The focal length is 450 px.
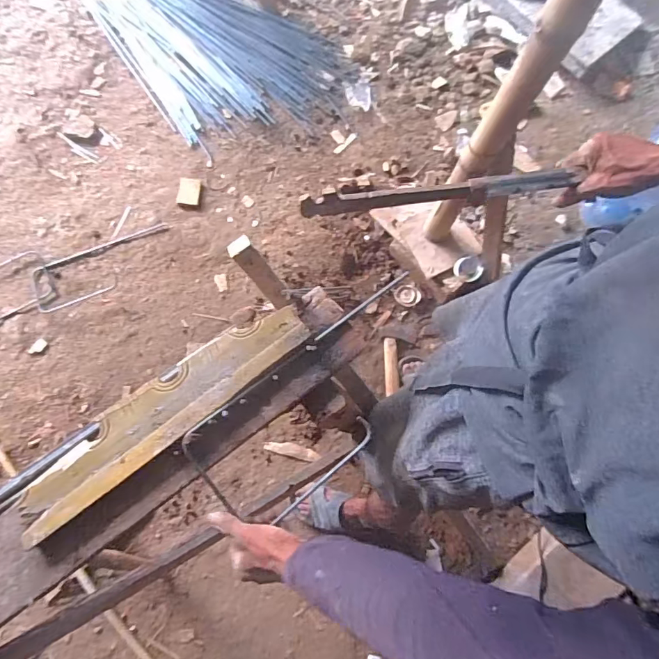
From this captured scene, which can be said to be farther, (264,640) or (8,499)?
(264,640)

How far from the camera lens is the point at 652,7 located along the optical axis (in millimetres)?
1827

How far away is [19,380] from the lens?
4.473 feet

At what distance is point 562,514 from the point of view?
15.39 inches

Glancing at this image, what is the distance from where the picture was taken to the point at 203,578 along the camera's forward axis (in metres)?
1.300

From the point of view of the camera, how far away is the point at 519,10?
1764 mm

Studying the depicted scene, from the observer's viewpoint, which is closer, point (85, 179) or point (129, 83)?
point (85, 179)

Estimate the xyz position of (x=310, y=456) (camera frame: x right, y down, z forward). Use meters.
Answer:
(-0.060, 0.384, 1.379)

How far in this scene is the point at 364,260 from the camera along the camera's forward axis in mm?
1545

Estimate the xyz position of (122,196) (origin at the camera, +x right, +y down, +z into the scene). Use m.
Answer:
(-0.709, -0.456, 1.496)

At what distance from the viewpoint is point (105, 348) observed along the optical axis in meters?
1.381

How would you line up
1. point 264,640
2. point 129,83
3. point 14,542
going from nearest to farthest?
point 14,542, point 264,640, point 129,83

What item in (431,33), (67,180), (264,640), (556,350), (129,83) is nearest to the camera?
(556,350)

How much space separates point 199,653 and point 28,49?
2.218 metres

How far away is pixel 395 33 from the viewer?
183.6cm

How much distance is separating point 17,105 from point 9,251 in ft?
2.036

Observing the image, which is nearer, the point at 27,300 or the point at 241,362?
the point at 241,362

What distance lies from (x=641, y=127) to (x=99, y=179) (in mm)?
2118

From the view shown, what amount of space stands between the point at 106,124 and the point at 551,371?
5.766ft

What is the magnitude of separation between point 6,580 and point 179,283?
0.989 m

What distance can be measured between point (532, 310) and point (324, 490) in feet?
3.468

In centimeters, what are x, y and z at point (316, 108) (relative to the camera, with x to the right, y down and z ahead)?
(-5.2, -83.3, 167.4)

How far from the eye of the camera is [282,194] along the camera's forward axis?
1.581 meters
